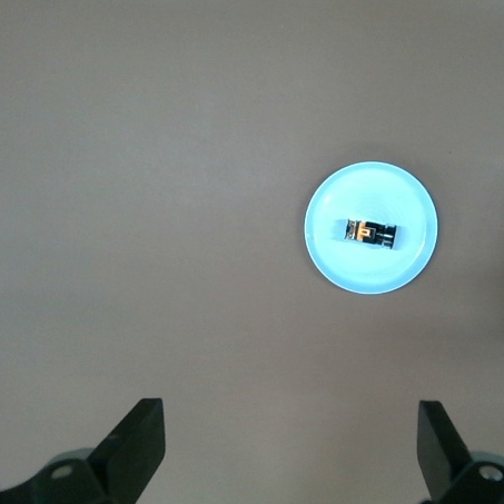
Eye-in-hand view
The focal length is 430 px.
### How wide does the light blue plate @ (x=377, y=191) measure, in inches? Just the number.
7.3

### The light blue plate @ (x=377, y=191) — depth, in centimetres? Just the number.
61.3

